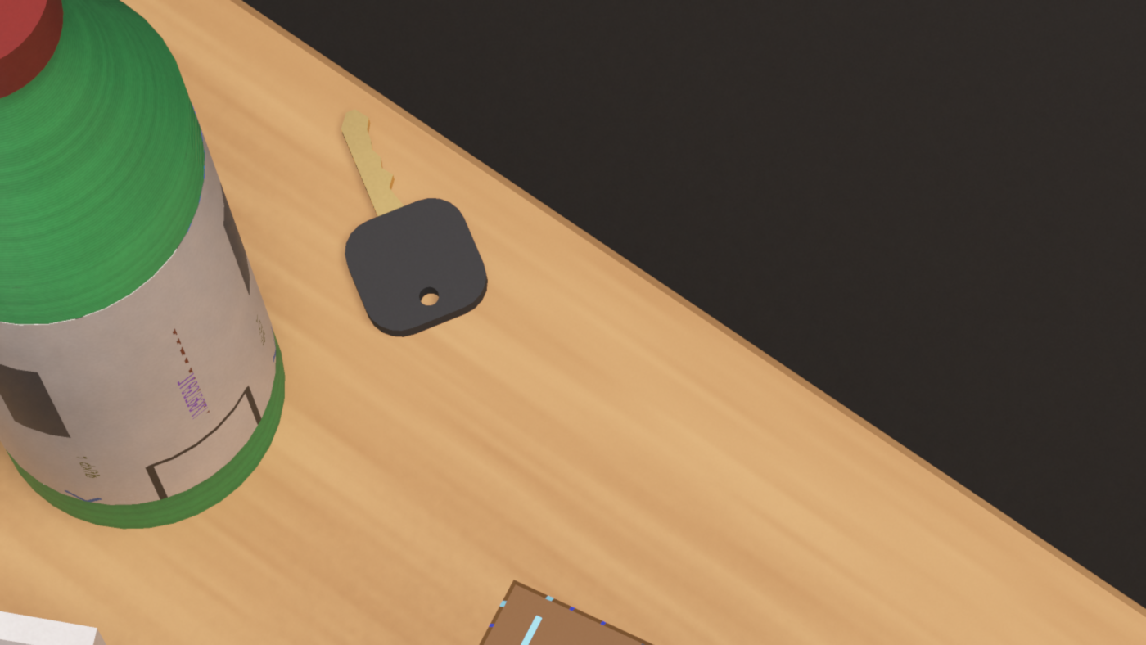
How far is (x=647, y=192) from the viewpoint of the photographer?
148.9 centimetres

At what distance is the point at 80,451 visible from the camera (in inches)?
33.56

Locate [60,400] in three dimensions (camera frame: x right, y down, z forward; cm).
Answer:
(-9.5, 1.4, 82.6)

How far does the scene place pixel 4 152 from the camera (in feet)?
2.467

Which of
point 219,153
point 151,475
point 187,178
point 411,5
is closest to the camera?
point 187,178

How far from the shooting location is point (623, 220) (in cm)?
153.1

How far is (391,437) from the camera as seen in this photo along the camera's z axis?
0.898 m

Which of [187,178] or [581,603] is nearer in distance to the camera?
[187,178]

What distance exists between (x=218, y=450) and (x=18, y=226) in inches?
4.75

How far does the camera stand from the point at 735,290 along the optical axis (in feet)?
4.964

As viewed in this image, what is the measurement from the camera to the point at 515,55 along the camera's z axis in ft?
4.792

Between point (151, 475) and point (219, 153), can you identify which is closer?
point (151, 475)

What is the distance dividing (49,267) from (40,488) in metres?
0.127

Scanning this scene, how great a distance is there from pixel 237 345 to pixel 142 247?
0.073 m

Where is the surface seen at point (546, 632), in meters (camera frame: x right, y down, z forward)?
(-0.004, 0.046, 0.665)

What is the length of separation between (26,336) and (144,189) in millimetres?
41

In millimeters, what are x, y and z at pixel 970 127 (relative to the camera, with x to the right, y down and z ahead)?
(111, -55, 1250)

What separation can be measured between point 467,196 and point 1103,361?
45.7 cm

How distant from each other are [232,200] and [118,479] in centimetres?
7.9

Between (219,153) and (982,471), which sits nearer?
(219,153)

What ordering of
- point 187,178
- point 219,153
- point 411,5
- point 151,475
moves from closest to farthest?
point 187,178 → point 151,475 → point 219,153 → point 411,5

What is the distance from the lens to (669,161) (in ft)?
4.747

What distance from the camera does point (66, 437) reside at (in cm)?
84.6
